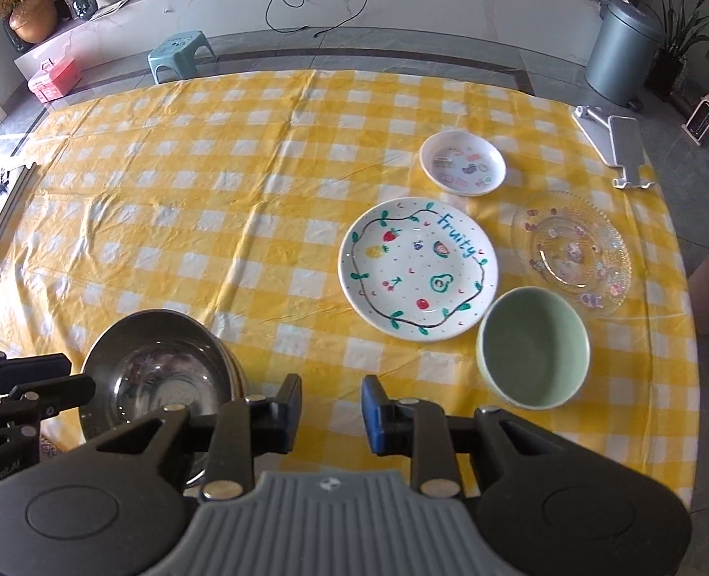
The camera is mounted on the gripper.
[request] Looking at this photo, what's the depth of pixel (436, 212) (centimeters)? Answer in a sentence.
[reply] Looking through the camera, pixel (436, 212) is about 36.3 centimetres away.
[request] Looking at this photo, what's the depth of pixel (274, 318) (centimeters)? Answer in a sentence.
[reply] Looking through the camera, pixel (274, 318) is about 33.7 centimetres away.
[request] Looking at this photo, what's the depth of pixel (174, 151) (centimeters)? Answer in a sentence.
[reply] Looking through the camera, pixel (174, 151) is about 44.2 centimetres away.
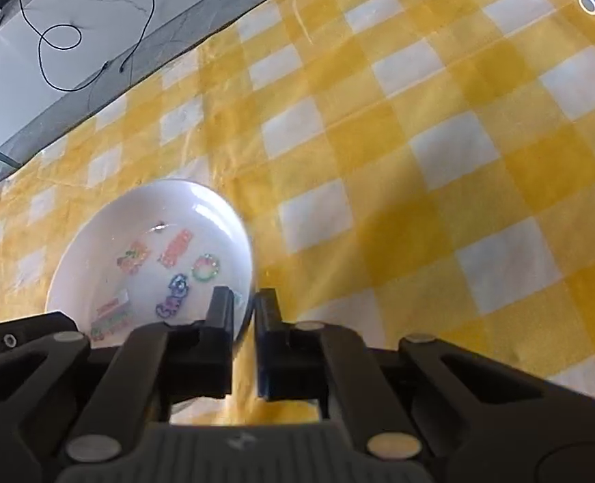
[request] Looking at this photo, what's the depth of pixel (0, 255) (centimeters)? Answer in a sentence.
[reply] Looking through the camera, pixel (0, 255) is about 33.7 centimetres away.
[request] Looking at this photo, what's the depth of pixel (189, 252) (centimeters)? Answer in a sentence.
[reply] Looking through the camera, pixel (189, 252) is about 18.1 centimetres away.
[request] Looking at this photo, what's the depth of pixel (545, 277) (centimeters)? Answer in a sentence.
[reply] Looking through the camera, pixel (545, 277) is about 15.9 centimetres away.
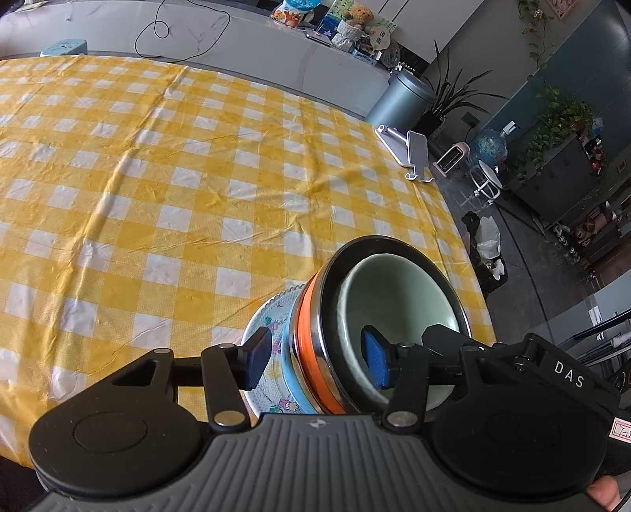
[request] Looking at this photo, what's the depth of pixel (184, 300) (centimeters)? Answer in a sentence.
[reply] Looking through the camera, pixel (184, 300) is about 22.4 centimetres away.
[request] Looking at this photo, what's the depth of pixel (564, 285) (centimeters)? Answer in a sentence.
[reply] Looking through the camera, pixel (564, 285) is about 224.2 centimetres away.
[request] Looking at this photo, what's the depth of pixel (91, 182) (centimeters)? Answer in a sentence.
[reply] Looking through the camera, pixel (91, 182) is about 22.7 centimetres away.
